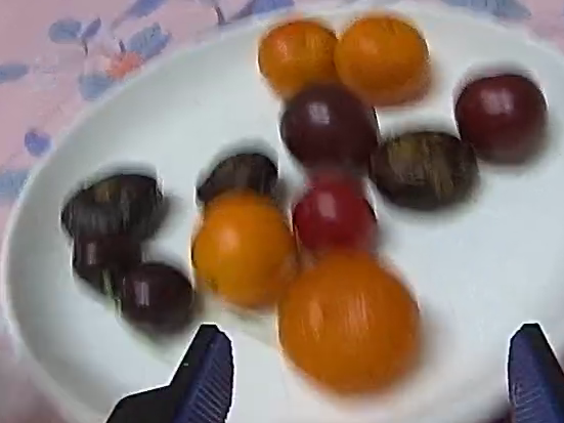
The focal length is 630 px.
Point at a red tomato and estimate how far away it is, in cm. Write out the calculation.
Position in the image: (331, 214)
Opposite edges: (292, 216), (370, 208)
Span in pixels = √((370 - 292)² + (216 - 208)²) = 78 px
True span ≈ 2.9 cm
Distance = focal length × true span / span in pixels = 630 × 2.9 / 78 = 23.4 cm
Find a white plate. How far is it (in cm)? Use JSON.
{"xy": [535, 247], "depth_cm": 22.9}
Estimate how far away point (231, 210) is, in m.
0.21
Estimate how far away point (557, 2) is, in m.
0.36
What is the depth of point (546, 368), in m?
0.10
